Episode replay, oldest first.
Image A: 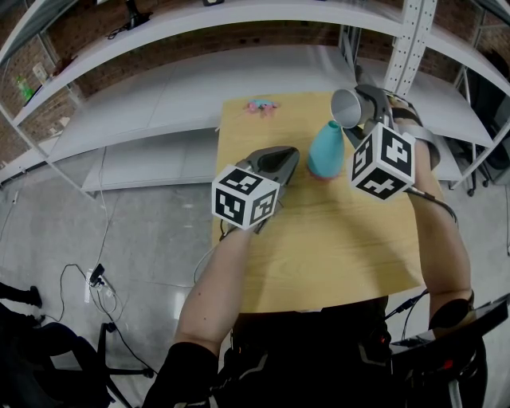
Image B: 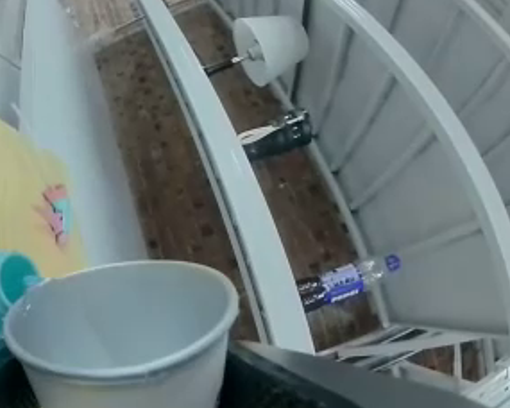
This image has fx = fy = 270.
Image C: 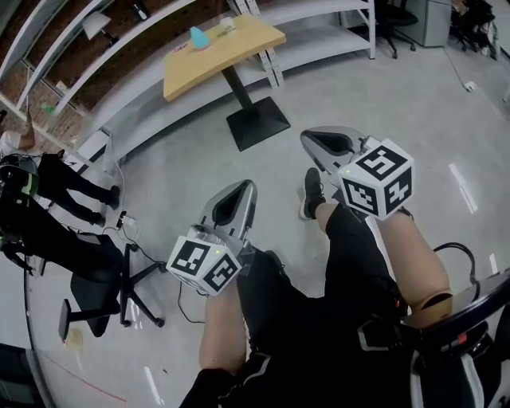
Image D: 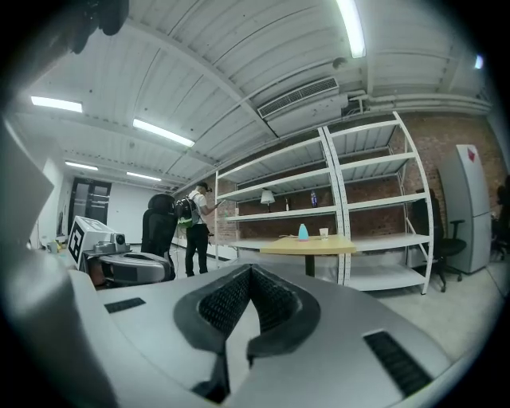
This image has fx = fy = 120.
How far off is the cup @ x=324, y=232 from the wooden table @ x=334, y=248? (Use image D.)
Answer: 318 mm
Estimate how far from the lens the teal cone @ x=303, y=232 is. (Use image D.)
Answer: Maybe 912 mm.
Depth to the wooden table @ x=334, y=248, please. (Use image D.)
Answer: The camera is 558 mm from the wooden table @ x=334, y=248.
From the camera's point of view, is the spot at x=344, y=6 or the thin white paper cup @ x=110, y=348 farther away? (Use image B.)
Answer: It's the spot at x=344, y=6.
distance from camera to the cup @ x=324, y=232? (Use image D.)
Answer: Estimated at 850 mm.
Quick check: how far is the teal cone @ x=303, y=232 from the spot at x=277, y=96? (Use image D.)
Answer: The distance is about 2052 mm.
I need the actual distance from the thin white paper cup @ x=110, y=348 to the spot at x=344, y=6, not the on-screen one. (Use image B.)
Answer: It comes to 766 mm.
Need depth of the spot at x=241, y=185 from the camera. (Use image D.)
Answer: I'd estimate 2743 mm.
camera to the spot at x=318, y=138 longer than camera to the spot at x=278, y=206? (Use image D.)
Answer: no
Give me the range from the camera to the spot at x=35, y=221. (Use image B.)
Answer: Somewhere near 252 mm.
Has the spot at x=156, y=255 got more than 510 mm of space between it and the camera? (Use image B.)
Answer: yes
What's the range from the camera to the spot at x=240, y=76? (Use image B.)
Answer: Roughly 1309 mm.
